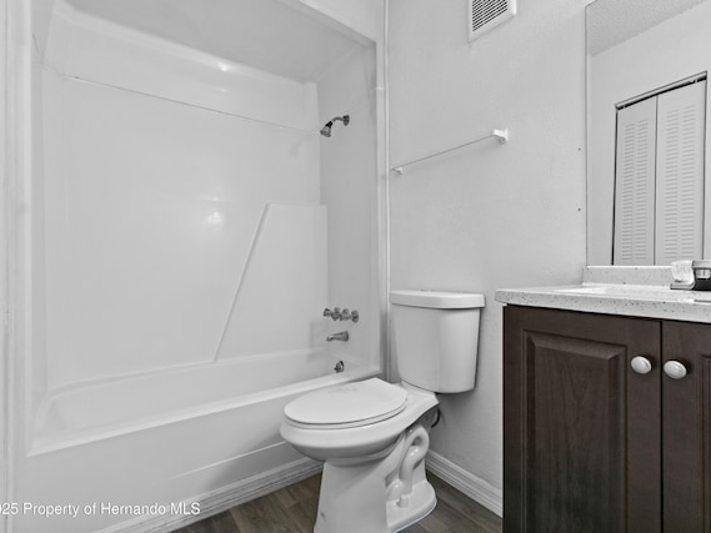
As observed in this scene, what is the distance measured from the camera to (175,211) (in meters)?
2.11

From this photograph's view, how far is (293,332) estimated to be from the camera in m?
2.43

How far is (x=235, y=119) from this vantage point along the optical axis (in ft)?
7.52

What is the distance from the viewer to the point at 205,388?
209 cm

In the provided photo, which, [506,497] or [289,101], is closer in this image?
[506,497]

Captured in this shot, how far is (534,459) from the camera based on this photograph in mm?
780

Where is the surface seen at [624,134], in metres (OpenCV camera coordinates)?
(0.81, -0.40, 1.03)

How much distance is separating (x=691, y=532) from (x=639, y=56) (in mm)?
1175

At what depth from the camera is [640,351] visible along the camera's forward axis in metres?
0.61

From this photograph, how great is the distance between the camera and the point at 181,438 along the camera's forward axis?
1358 mm

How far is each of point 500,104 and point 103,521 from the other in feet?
6.68

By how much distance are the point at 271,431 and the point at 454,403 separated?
0.80 meters

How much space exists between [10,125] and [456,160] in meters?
1.49

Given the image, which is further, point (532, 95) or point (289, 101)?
point (289, 101)

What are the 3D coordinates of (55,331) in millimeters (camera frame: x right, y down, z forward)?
(-1425, 310, 1769)

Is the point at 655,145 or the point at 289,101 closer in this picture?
the point at 655,145

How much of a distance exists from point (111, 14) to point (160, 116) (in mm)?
498

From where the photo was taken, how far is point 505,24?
1.32 metres

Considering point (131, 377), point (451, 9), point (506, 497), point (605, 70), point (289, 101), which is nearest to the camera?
point (506, 497)

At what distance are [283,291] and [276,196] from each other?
2.12ft

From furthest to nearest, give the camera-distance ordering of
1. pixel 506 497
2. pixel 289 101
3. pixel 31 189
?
pixel 289 101, pixel 31 189, pixel 506 497

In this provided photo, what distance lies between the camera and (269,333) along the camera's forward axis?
2343mm

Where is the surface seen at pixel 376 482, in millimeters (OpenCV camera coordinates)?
(76, 746, 1225)
